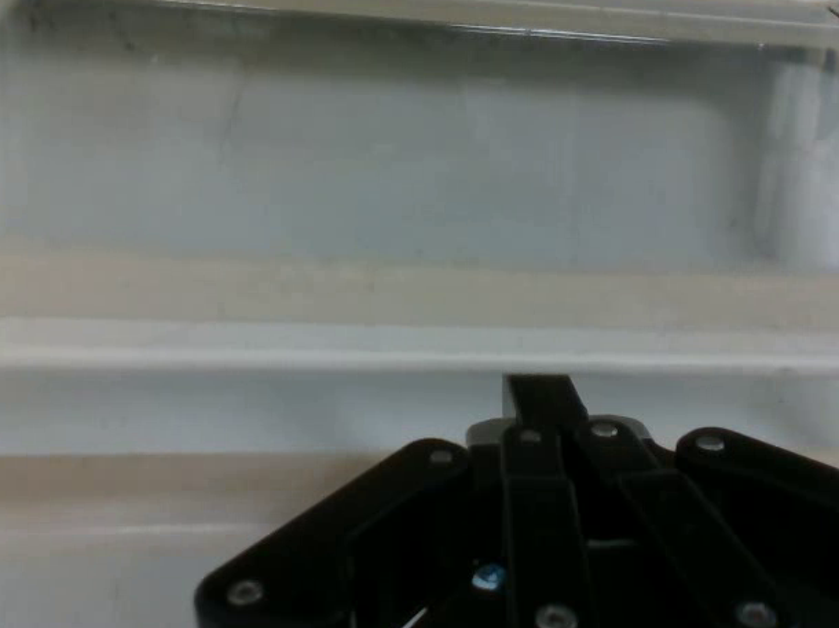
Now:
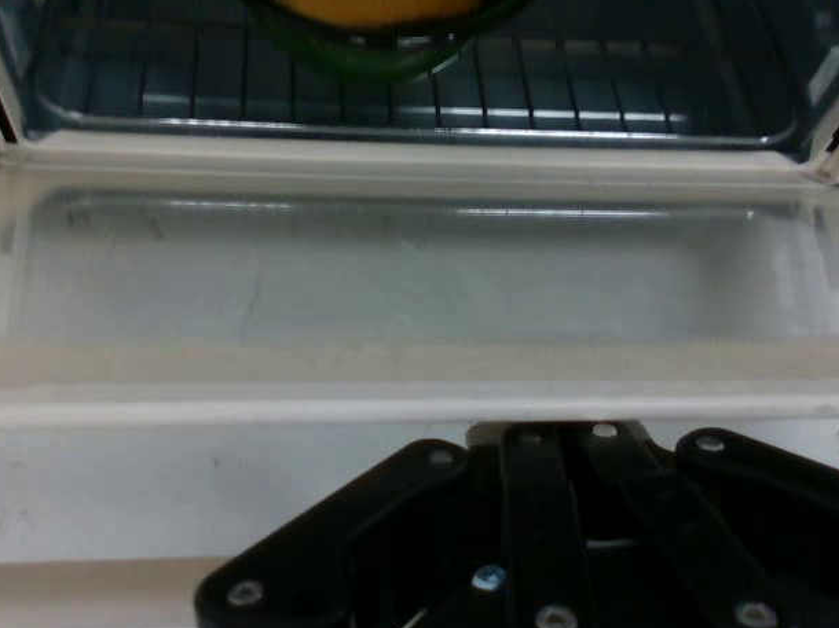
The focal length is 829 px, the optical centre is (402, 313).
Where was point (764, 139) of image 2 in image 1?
out of view
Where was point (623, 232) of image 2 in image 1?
[634, 65]
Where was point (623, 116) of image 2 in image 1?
out of view
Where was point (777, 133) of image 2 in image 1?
out of view
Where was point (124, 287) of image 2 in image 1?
[91, 97]
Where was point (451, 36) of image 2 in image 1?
out of view
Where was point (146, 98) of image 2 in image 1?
out of view
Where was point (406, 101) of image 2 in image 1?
out of view
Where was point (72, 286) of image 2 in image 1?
[34, 94]
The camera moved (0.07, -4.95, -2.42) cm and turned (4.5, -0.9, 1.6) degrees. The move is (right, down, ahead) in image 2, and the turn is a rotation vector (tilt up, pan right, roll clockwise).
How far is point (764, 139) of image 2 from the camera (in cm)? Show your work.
Match in image 1: out of view, so can't triangulate
Depth: about 43.7 cm
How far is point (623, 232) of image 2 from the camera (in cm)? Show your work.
Match in image 1: (634, 65)
Lens distortion: small
Corrected for the turn = (634, 65) rotated by (-4.5, 0.9, -1.6) degrees = (637, 127)
Disparity in y = 127 - 232 = -105 px
Pixels from centre = 127 - 313 = -186 px
Depth = (focal length * move down - pixels from centre * move ahead) / disparity = (829 * (-4.95) - (-186) * (-2.42)) / (-105) = (-4103.55 - 450.12) / (-105) = -4553.67 / (-105) = 43.4 cm
